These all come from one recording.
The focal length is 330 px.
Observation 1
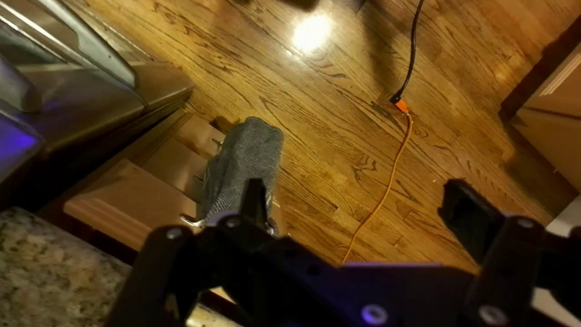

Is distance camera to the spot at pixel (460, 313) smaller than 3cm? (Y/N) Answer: N.
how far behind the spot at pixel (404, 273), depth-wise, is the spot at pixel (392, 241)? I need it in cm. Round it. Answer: 131
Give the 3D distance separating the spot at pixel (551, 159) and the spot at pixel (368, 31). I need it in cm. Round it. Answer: 89
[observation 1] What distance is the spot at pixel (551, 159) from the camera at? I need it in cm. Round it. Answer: 131
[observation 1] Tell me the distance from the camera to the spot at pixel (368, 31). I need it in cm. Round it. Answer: 114
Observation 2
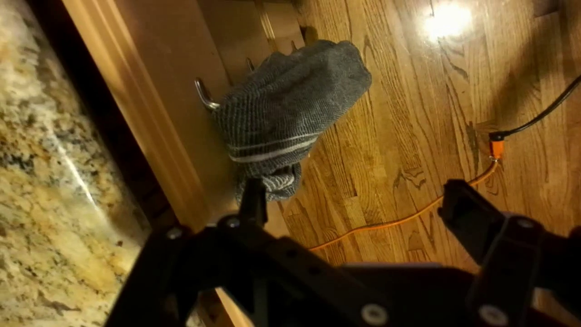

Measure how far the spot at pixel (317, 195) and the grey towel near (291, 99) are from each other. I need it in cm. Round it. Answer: 90
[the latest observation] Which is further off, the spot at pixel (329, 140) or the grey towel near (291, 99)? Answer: spot at pixel (329, 140)
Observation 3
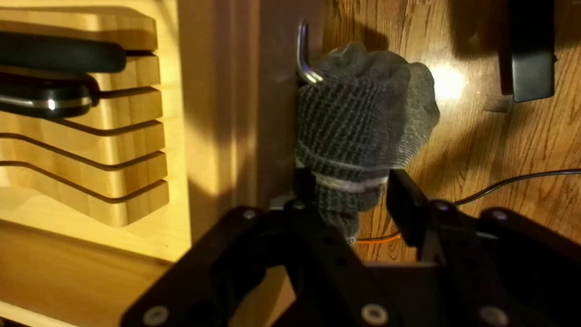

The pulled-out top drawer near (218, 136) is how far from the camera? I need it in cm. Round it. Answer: 13
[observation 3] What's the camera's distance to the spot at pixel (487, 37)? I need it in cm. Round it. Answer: 81
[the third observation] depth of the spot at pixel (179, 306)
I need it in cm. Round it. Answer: 8
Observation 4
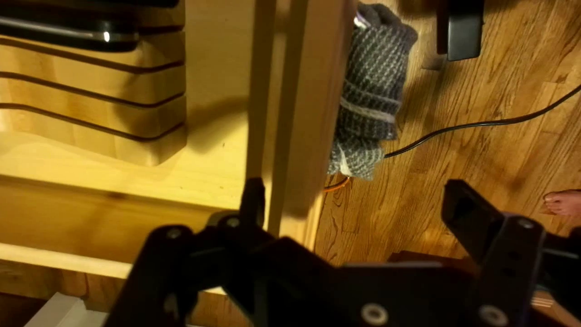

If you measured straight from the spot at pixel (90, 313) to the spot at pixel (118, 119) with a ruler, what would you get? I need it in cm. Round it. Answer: 166
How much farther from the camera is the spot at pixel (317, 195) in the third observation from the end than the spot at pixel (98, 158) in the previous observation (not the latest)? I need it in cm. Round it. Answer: 101
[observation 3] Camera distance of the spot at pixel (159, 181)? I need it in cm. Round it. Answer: 24
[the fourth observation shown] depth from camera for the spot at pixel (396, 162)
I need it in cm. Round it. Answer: 108
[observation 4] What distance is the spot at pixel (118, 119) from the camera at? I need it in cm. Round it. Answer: 22
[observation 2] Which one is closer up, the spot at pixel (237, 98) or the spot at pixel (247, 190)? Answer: spot at pixel (247, 190)
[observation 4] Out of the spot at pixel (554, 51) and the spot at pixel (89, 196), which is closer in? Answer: spot at pixel (89, 196)
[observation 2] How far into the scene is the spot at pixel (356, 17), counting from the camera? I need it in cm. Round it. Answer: 96
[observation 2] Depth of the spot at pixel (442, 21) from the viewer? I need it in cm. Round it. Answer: 92
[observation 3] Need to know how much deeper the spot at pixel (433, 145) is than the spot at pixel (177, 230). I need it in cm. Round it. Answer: 67
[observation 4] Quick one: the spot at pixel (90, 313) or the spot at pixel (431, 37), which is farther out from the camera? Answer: spot at pixel (90, 313)
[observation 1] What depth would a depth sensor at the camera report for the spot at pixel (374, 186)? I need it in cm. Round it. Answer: 131
